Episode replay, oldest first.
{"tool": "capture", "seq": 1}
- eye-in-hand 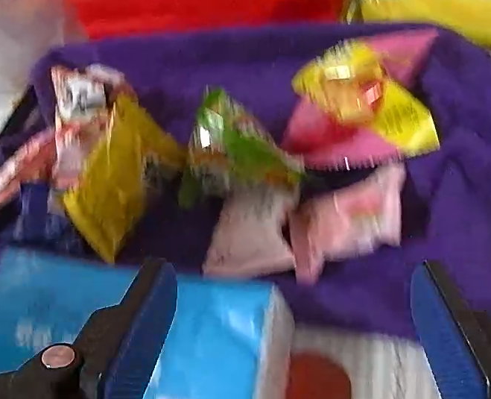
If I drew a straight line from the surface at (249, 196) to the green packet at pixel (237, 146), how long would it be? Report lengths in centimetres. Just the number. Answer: 3.7
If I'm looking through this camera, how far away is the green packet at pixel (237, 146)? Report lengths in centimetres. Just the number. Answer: 22.8
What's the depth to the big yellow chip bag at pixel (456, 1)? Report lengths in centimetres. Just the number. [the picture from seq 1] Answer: 29.6
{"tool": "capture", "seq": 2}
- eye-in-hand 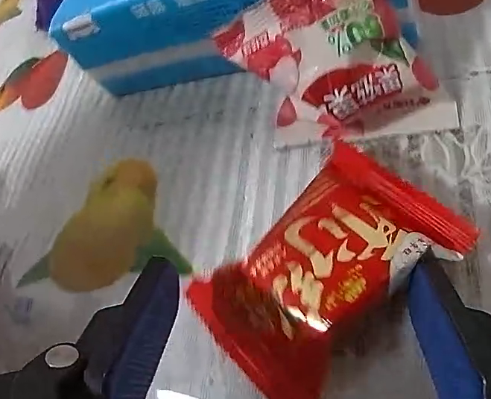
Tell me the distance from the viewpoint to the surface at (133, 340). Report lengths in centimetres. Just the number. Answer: 8.4
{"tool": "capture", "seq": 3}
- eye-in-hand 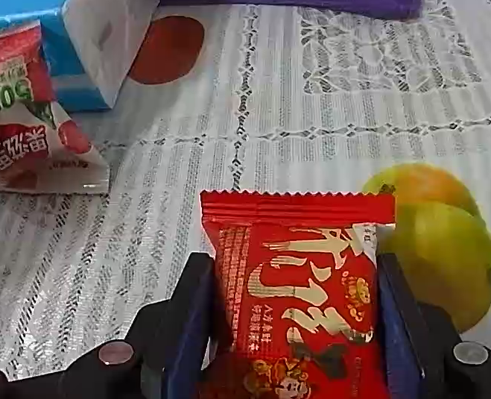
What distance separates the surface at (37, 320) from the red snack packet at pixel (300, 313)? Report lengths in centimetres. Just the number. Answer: 8.4
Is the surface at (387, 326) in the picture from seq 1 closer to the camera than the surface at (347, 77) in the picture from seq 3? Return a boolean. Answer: False
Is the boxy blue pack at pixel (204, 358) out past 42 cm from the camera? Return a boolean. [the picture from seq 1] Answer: False
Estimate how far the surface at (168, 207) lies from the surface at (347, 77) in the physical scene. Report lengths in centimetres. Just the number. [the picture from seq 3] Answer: 8.8
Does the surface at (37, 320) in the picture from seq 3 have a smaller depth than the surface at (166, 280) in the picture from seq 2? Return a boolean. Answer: False
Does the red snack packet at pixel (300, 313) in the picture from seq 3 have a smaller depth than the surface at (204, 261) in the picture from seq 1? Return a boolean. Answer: True
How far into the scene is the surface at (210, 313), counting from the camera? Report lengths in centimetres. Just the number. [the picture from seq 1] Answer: 18.1
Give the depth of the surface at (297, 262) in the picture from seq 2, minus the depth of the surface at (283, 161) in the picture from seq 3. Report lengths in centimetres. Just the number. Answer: -4.4
